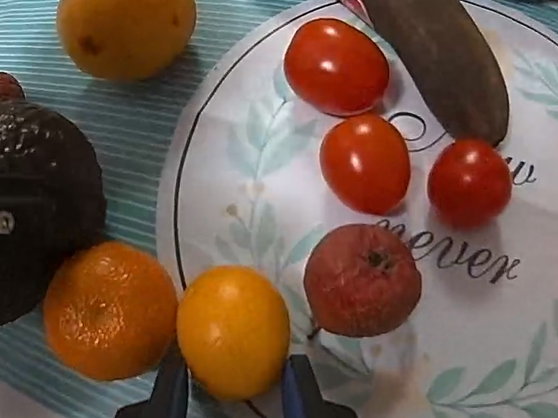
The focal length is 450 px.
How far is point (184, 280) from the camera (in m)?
0.14
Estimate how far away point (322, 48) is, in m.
0.13
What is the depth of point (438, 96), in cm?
12.8
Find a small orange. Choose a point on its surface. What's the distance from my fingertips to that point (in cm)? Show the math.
Where the fingertips would meet: pixel (237, 374), depth: about 12.9 cm
Small orange: pixel (108, 311), depth: about 11.3 cm
Forward = object depth - fingertip depth = 11.3 - 12.9 = -1.6 cm
Right of the fingertips: about -3.4 cm
Down from the fingertips: about -2.1 cm
Total distance = sqrt(forward^2 + right^2 + down^2) = sqrt((-1.6)^2 + (-3.4)^2 + (-2.1)^2) = 4.3 cm
